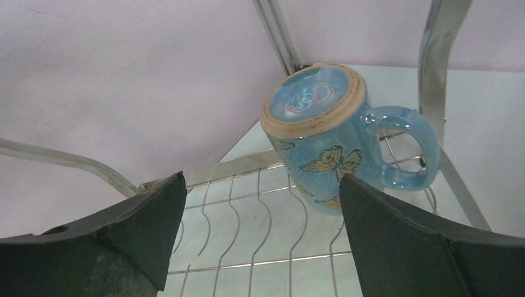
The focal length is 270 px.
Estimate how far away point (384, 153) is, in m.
0.34
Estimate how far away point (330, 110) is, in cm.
18.1
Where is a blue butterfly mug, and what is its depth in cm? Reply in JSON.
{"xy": [328, 133], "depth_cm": 18.2}
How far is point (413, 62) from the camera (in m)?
0.43
